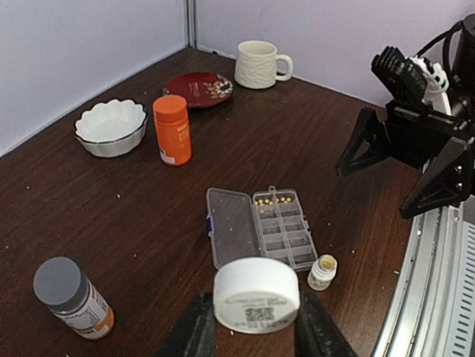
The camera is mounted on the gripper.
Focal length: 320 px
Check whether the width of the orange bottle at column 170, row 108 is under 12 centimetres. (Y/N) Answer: Y.
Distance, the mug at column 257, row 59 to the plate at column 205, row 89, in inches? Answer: Best guess: 5.3 inches.
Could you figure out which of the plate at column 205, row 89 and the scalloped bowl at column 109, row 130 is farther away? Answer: The more distant is the plate.
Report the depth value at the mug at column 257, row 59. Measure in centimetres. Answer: Roughly 67.8 centimetres from the viewpoint.
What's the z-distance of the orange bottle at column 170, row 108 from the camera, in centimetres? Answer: 45.5 centimetres, roughly.
